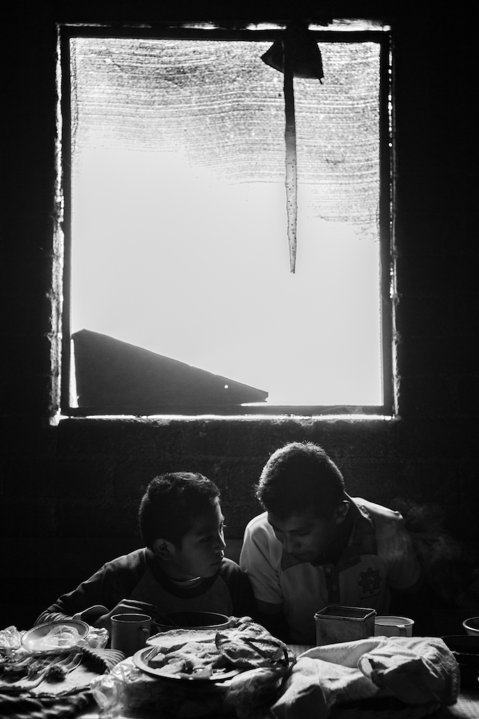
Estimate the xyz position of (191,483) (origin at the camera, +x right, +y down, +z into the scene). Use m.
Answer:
(-0.16, 0.41, 2.15)

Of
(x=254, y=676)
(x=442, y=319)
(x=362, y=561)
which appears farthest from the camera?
(x=442, y=319)

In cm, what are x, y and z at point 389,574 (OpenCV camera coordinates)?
(48, 70, 210)

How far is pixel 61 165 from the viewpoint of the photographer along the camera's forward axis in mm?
2820

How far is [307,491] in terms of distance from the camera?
78.9 inches

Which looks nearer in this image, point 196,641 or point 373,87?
point 196,641

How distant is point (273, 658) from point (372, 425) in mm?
1419

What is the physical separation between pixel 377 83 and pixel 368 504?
5.95ft

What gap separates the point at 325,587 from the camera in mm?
2061

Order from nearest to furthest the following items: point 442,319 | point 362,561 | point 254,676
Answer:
point 254,676 → point 362,561 → point 442,319

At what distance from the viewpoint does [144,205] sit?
2.85 m

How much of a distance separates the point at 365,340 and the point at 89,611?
159cm

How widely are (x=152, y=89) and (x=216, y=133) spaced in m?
0.35

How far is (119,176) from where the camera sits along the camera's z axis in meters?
2.86

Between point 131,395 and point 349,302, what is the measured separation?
1.02 meters

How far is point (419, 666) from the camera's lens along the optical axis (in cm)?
123

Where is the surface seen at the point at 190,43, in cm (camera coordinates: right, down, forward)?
(-22, -139, 287)

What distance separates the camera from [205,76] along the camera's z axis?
2873 millimetres

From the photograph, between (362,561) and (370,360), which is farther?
(370,360)

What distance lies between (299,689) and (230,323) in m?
1.78

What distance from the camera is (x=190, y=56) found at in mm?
2875

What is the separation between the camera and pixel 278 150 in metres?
2.85
